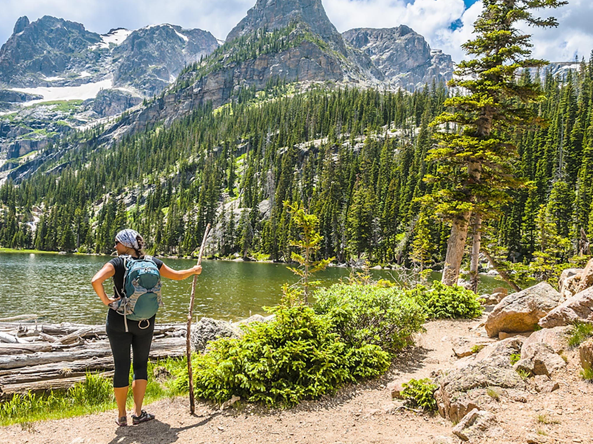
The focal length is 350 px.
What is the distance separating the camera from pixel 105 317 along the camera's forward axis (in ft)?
78.6

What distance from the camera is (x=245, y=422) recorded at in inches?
209

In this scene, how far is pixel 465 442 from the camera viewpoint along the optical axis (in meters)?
3.62

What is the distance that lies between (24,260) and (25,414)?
8346 centimetres

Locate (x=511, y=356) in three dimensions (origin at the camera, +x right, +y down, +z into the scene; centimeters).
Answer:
(344, 215, 559)

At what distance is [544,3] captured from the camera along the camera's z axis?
13690 mm

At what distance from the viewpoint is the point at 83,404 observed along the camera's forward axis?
22.8 feet

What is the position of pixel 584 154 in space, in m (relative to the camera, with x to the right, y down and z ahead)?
(62.74, -14.61, 75.83)

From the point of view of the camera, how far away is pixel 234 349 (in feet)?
19.9

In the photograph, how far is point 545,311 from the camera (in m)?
7.42

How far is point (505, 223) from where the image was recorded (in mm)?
74115

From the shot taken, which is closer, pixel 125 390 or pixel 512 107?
pixel 125 390

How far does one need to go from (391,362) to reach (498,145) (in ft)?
34.6

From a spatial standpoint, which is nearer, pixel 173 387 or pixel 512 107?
pixel 173 387

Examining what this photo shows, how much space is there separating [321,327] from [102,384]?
4941mm

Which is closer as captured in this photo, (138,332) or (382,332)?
(138,332)

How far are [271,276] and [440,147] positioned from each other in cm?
3976

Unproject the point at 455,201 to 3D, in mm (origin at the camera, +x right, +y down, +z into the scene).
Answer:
(6436, -810, 14099)

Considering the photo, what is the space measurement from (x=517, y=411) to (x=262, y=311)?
79.1 ft

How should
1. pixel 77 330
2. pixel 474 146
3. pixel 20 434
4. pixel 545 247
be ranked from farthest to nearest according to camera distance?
pixel 545 247 → pixel 474 146 → pixel 77 330 → pixel 20 434

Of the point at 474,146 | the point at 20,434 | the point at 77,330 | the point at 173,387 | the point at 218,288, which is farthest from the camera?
the point at 218,288

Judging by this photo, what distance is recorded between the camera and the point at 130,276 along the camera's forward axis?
197 inches

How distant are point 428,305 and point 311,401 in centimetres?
798
